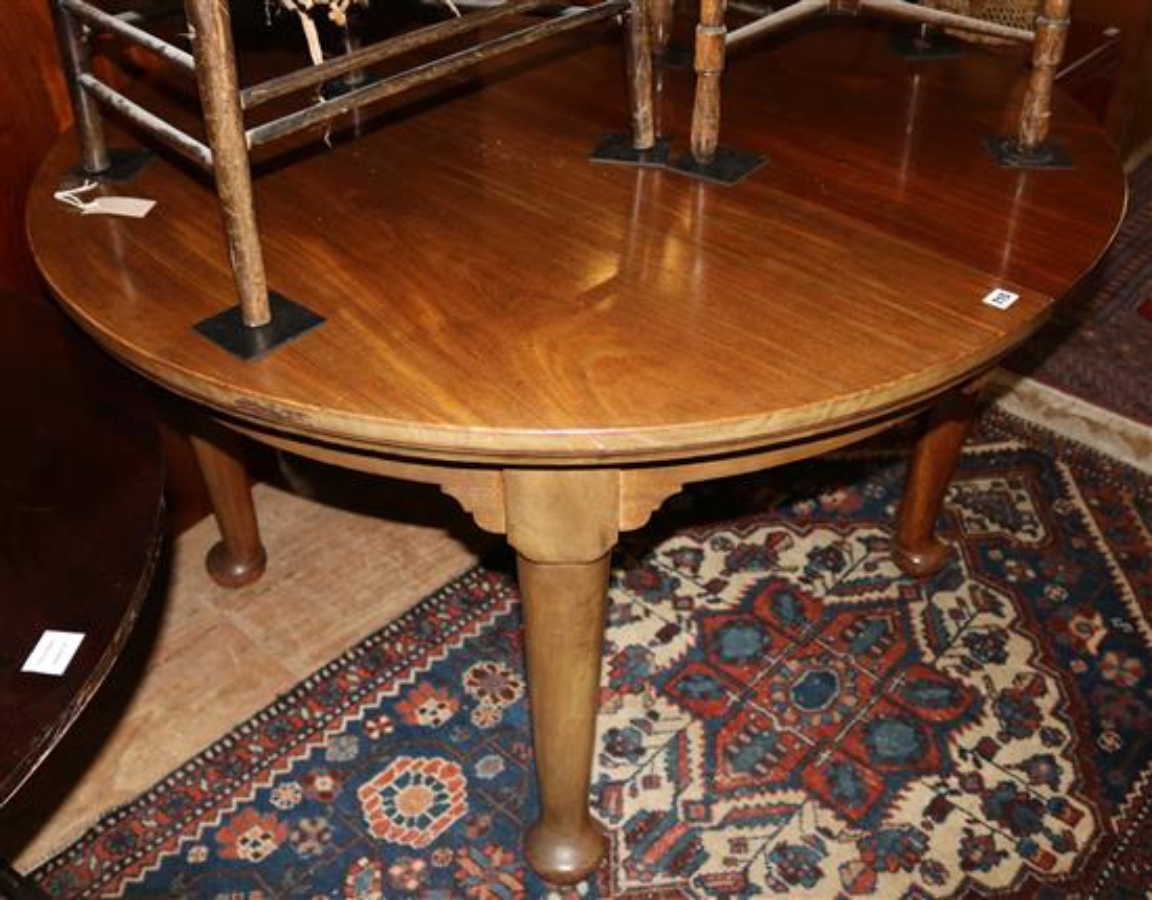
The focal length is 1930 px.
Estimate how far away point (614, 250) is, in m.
2.28
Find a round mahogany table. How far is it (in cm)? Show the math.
Location: (606, 308)
Endpoints: (112, 350), (1117, 216)
Size in pixels = sqrt((1117 - 112)^2 + (350 - 216)^2) = 1014 px
Actual size ≈ 117.8 cm
Depth = focal length * actual size / size in pixels = 1930 * 117.8 / 1014 = 224.2 cm
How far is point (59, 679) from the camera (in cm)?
187.0
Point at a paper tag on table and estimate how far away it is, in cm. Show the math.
Location: (103, 204)
Endpoints: (53, 195), (151, 210)
Size in pixels = sqrt((151 - 53)^2 + (210 - 195)^2) = 99 px
Actual size ≈ 12.1 cm
Depth = focal length * actual size / size in pixels = 1930 * 12.1 / 99 = 235.9 cm
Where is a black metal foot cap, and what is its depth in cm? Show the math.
Location: (260, 335)
Endpoints: (197, 331), (323, 317)
Size in pixels = sqrt((323 - 197)^2 + (331 - 317)^2) = 127 px
Actual size ≈ 13.9 cm
Depth = focal length * actual size / size in pixels = 1930 * 13.9 / 127 = 211.2 cm
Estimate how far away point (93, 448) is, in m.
2.12
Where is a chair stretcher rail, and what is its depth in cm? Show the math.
Location: (147, 120)
Endpoints: (80, 76), (210, 162)
Size in pixels = sqrt((210 - 80)^2 + (162 - 76)^2) = 156 px
Actual size ≈ 17.2 cm
Depth = focal length * actual size / size in pixels = 1930 * 17.2 / 156 = 212.8 cm
